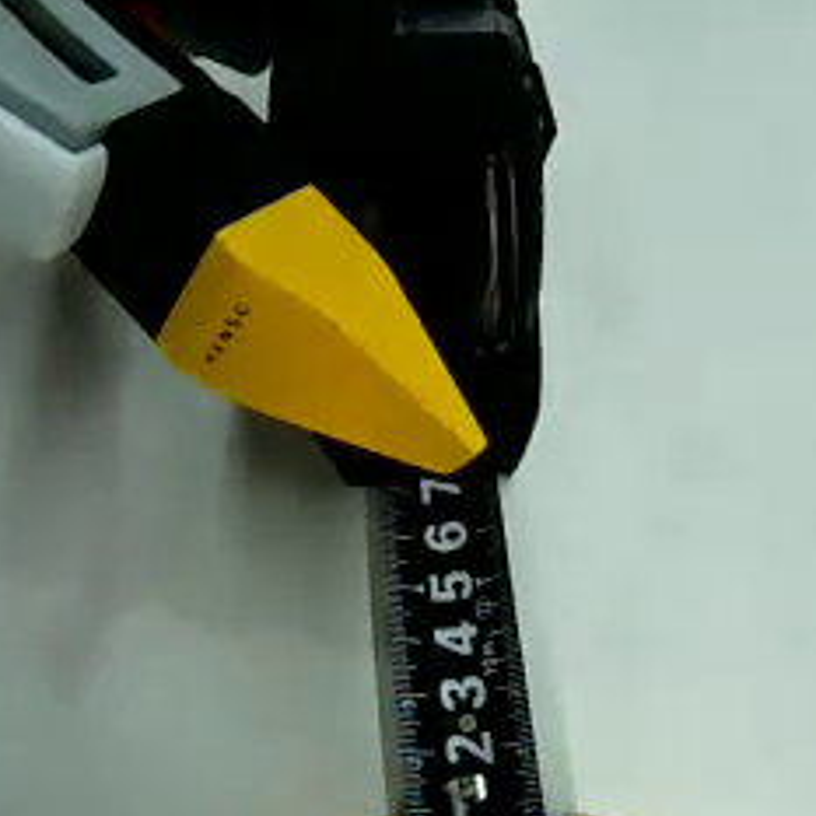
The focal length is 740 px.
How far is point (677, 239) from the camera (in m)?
0.191
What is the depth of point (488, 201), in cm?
12.0
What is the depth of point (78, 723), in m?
0.132
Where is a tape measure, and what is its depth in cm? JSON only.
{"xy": [471, 803], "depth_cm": 10.8}
